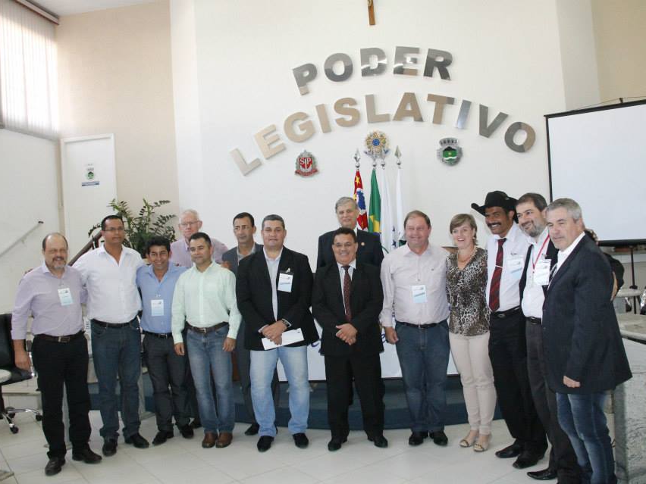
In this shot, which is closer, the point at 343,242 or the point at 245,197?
the point at 343,242

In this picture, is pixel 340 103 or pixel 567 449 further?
pixel 340 103

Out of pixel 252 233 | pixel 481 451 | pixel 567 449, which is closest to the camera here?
pixel 567 449

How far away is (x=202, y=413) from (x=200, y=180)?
307 centimetres

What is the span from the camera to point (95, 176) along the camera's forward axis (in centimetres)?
767

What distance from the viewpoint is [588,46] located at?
627cm

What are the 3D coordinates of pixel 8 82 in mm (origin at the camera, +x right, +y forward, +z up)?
(-4019, 6970, 2036)

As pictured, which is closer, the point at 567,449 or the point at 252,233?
the point at 567,449

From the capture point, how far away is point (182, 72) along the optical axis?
6578 millimetres

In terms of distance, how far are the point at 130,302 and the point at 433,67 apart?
3.78 metres

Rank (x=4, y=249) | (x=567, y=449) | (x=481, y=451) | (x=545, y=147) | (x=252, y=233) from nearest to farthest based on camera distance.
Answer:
(x=567, y=449), (x=481, y=451), (x=252, y=233), (x=545, y=147), (x=4, y=249)

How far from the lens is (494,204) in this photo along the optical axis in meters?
3.15

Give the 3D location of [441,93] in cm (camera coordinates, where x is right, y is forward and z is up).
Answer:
(121, 565, 152)

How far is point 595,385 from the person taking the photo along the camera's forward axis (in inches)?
92.2

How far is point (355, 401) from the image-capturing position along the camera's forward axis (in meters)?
4.19

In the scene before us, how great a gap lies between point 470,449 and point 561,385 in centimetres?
126

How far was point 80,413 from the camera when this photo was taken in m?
3.55

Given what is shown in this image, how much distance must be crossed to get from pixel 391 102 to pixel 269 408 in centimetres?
341

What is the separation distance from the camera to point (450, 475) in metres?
3.12

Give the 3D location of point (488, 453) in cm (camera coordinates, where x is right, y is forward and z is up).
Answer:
(102, 342, -130)

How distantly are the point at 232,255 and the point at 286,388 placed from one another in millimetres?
1273

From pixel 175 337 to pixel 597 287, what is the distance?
105 inches

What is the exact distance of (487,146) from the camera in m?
5.57
